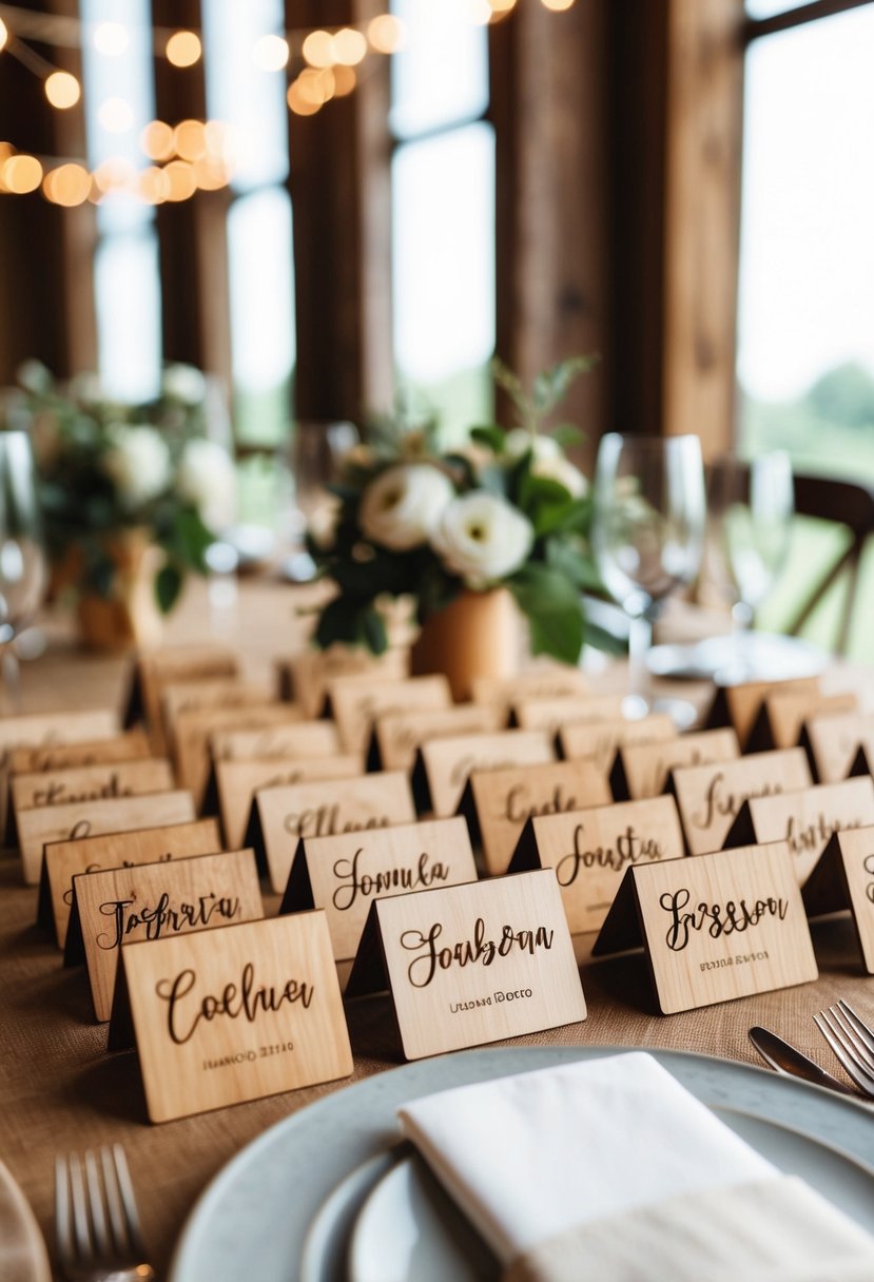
**Question:** At what distance from the camera does the wooden card stand seen at (x=232, y=1014) appear? Roughly is fine.
**Answer:** Depth: 0.81 m.

**Question:** I want to know how far the floral arrangement seen at (x=463, y=524) is from the silver knife seen at (x=795, y=1062). Roughly is fine.
**Answer:** Roughly 0.49 m.

**Question:** So how far away from us is the point at (x=673, y=555) in this picture? Roughly is fine.
**Answer:** It's about 1.23 m away.

**Question:** If I'm looking through this camera, how far away is the wooden vase seen at (x=470, y=640)? Roughly is fine.
**Answer:** That's 1.28 m.

**Question:** the camera and the floral arrangement seen at (x=463, y=524) more than 0.51 m apart?
**Answer:** Yes.

**Question:** For this image, determine the depth of the stemmed glass seen at (x=648, y=540). Roughly is fine.
**Answer:** Looks like 1.23 m.

**Question:** checking depth order, the silver knife or the point at (x=280, y=740) nearer the camera?
**Answer:** Looks like the silver knife.

